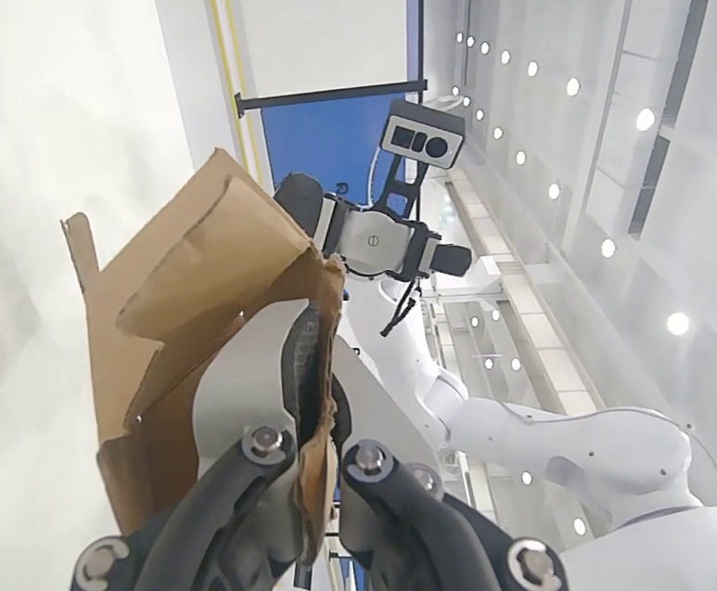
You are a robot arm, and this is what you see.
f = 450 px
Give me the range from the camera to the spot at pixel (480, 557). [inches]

2.6

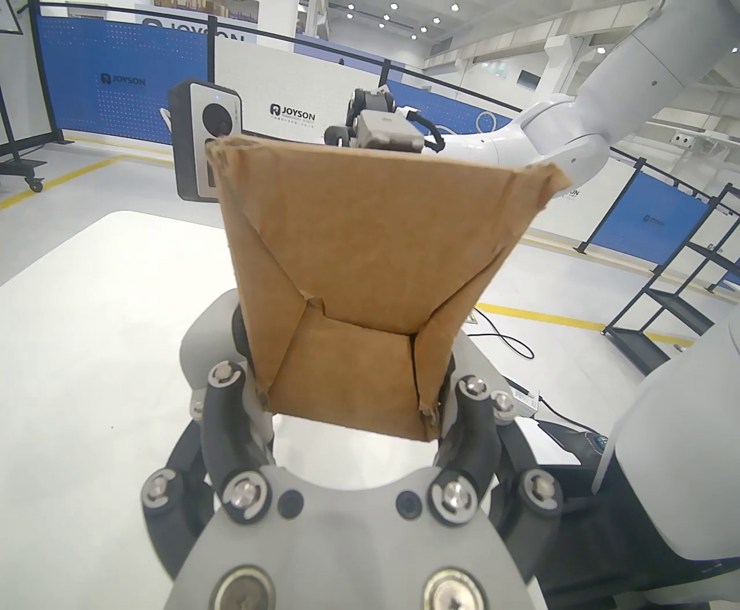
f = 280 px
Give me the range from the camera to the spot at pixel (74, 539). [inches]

6.5

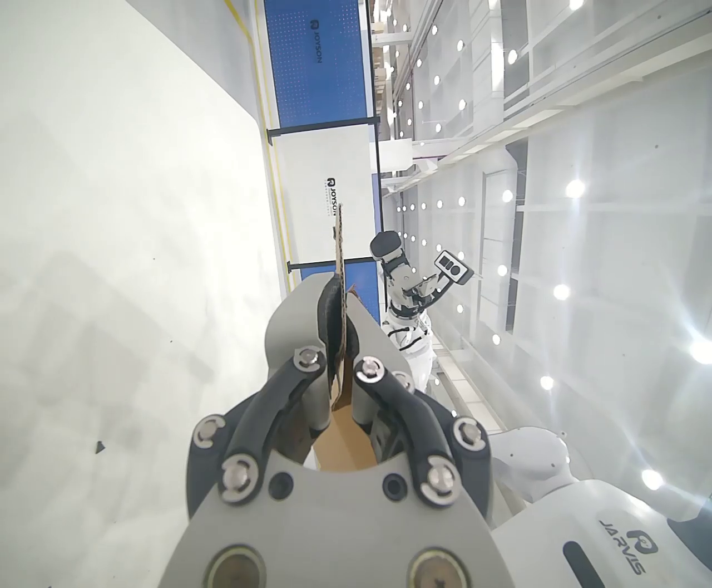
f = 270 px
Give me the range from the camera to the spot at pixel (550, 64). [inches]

132.7

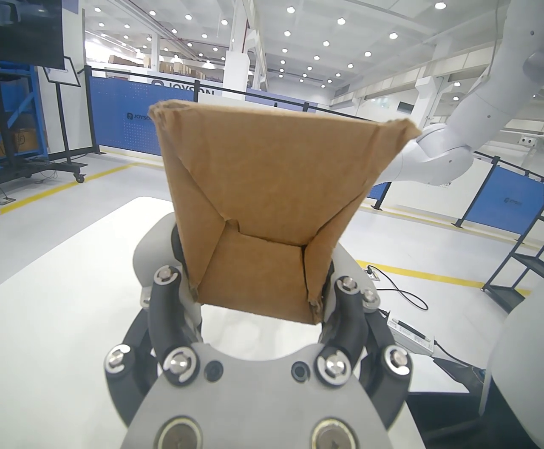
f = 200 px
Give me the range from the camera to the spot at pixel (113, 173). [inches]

93.6

